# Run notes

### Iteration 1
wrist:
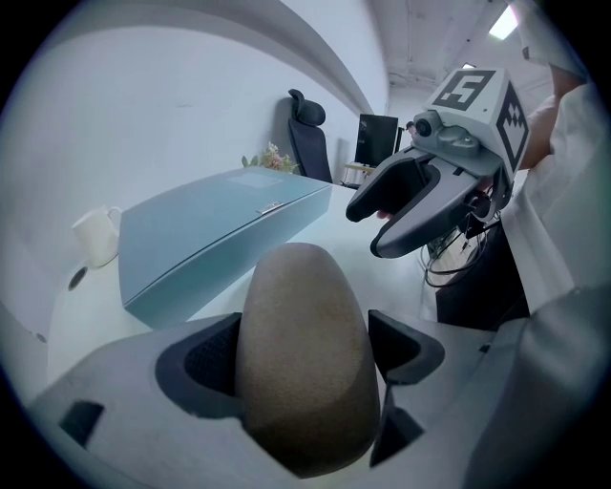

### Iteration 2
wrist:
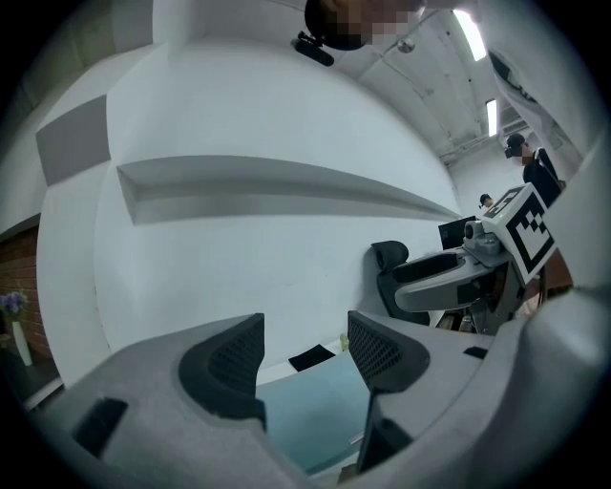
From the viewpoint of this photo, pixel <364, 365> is 6 centimetres away.
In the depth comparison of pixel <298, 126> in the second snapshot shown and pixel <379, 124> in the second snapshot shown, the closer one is pixel <298, 126> in the second snapshot shown.
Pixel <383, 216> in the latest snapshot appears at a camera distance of 96 centimetres.
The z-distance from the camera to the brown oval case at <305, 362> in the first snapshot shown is 5 centimetres.
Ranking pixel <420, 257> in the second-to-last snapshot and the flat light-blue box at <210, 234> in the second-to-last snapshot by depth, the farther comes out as pixel <420, 257> in the second-to-last snapshot.
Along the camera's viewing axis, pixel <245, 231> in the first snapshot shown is 14 centimetres out.
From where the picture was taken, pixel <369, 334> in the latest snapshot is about 6 centimetres away.
